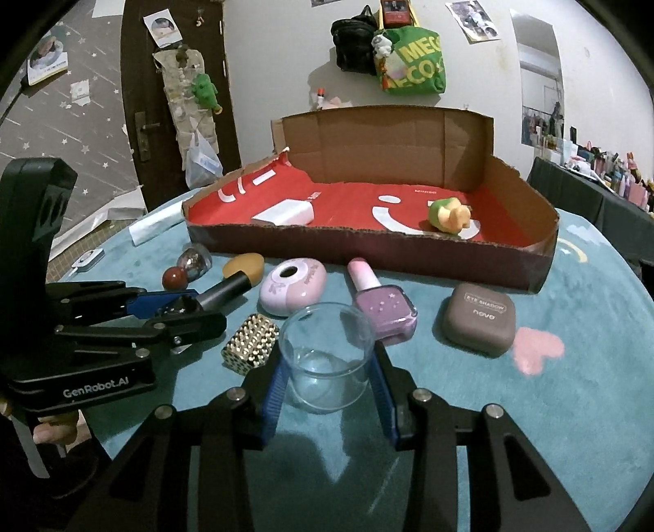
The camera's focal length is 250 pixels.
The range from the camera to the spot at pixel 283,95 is 116 centimeters.
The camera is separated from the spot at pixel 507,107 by 79 centimeters.
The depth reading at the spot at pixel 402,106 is 31 centimeters.
